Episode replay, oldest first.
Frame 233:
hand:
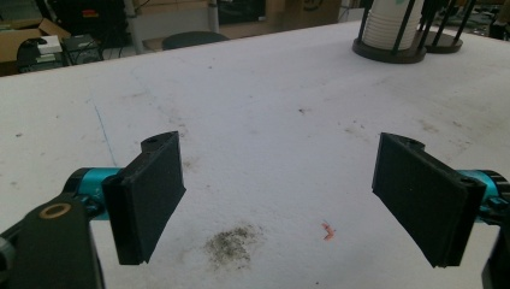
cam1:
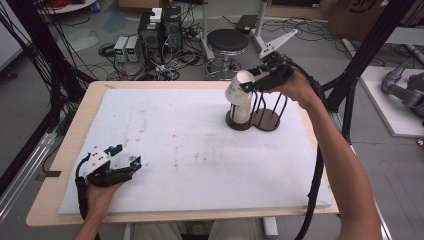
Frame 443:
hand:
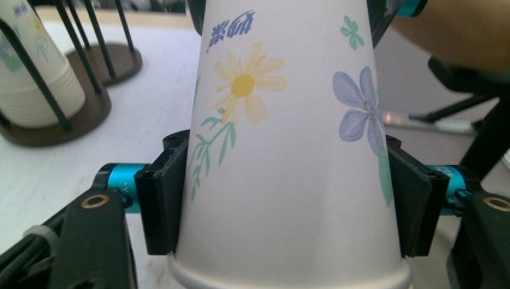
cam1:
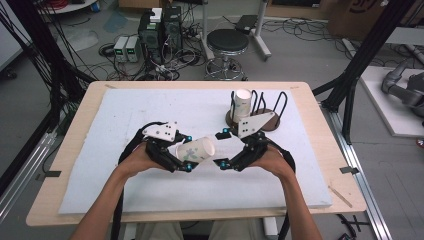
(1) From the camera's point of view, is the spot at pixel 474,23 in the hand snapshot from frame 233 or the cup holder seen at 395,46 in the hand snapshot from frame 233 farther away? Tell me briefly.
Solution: The spot at pixel 474,23 in the hand snapshot from frame 233 lies farther out.
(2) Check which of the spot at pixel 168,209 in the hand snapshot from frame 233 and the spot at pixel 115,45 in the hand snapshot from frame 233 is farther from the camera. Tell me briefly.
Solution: The spot at pixel 115,45 in the hand snapshot from frame 233 is further.
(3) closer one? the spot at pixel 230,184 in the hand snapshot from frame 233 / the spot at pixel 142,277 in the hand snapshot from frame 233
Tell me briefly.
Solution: The spot at pixel 142,277 in the hand snapshot from frame 233 is nearer.
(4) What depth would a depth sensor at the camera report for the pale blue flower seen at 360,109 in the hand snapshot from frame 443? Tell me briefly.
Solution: Somewhere near 6.8cm.
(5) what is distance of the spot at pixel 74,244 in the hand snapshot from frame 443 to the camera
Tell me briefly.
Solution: Looks like 5.2cm.
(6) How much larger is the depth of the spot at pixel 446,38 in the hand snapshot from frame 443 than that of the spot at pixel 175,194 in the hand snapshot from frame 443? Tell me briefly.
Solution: It's 21.1cm deeper.
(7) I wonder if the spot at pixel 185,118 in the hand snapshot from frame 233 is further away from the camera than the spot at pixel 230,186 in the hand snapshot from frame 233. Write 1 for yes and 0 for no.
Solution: 1
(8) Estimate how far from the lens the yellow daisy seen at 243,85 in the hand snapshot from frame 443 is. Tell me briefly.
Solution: Maybe 6.7cm.
